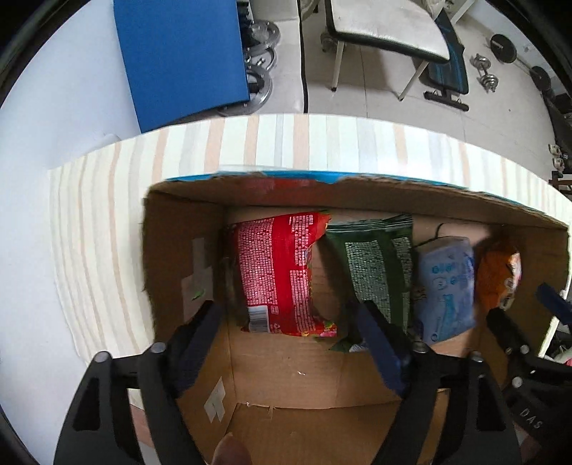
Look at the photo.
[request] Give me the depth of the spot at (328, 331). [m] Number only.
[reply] 0.172
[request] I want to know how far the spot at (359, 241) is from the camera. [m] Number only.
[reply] 0.160
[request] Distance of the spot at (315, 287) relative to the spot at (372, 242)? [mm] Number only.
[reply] 67
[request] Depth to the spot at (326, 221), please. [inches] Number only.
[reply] 6.4
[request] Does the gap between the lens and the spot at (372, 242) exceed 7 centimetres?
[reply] Yes.
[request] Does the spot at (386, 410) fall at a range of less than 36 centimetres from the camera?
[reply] Yes.
